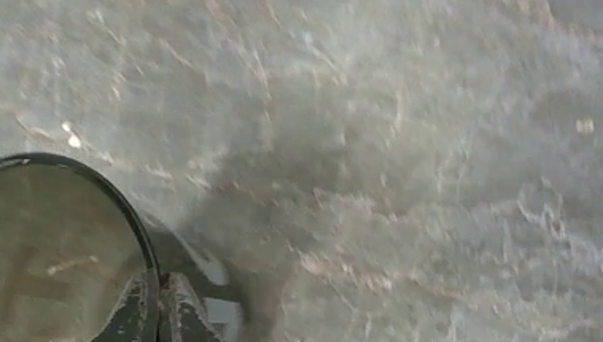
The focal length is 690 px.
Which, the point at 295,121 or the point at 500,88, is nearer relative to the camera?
the point at 500,88

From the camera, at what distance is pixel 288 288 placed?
23.4 centimetres

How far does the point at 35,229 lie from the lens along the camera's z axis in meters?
0.170

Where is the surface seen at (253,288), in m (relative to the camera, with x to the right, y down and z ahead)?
(-0.017, 0.041, 0.240)

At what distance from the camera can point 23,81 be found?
291 millimetres

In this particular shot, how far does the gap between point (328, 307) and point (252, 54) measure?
0.087m

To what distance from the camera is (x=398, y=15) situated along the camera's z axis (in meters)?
0.210

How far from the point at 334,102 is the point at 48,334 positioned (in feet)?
0.366

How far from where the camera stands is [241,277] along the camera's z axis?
24.3cm

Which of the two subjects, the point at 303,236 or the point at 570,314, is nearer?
the point at 570,314

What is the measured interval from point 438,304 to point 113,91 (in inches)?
5.66

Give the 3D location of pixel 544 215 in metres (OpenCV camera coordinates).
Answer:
(0.062, 0.012, 0.196)

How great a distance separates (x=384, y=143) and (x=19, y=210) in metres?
0.108

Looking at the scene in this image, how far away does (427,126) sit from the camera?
0.684 feet

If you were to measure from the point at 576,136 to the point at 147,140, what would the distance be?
144 millimetres

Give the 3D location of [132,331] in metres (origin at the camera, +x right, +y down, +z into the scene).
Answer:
(-0.026, 0.025, 0.102)

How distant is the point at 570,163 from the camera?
19.2 cm

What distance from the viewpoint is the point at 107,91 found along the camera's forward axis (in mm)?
267

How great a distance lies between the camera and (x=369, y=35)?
21.5 cm

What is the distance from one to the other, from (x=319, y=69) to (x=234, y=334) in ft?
0.321

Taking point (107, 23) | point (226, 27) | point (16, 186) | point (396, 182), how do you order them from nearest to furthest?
point (16, 186) → point (396, 182) → point (226, 27) → point (107, 23)

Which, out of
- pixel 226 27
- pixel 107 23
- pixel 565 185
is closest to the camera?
pixel 565 185

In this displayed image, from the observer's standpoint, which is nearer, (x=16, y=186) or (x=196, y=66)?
(x=16, y=186)
